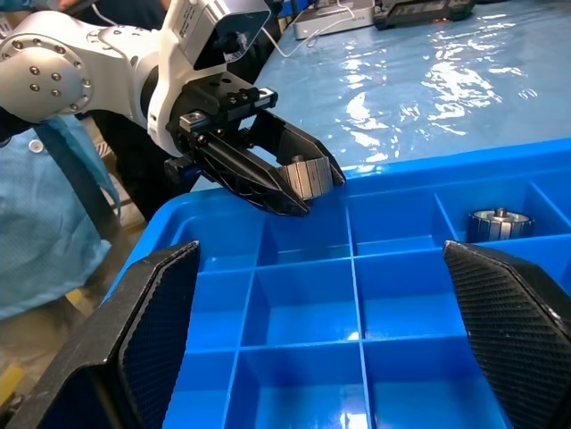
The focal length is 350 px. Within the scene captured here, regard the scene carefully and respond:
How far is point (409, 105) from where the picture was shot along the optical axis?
1.405 ft

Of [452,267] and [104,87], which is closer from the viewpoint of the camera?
[452,267]

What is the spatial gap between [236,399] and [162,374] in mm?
90

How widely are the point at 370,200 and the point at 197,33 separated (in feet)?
0.430

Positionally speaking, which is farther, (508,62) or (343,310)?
(508,62)

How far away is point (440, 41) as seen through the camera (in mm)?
607

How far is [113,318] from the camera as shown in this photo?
0.065 metres

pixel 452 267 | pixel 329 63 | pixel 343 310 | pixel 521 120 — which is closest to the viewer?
pixel 452 267

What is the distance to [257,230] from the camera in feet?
0.752

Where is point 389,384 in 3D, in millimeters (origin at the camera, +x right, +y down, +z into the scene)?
(50, 78, 159)

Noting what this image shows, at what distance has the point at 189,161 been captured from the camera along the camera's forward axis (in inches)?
8.18

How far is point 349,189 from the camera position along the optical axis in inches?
8.17

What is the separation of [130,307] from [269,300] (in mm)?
139

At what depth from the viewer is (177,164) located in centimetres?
20.7

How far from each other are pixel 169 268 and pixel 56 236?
713 mm

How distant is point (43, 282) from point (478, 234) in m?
0.759

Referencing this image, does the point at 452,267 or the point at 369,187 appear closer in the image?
the point at 452,267

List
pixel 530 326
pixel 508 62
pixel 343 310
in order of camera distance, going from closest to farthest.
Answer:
pixel 530 326, pixel 343 310, pixel 508 62

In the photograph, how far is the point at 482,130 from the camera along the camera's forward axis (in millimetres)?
345

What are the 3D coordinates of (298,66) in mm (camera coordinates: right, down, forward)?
(36, -282, 671)

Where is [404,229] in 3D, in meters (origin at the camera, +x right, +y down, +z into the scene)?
(0.077, 0.009, 0.216)

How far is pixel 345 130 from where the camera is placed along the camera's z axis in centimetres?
41.2

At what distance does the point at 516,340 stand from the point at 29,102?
0.291 metres
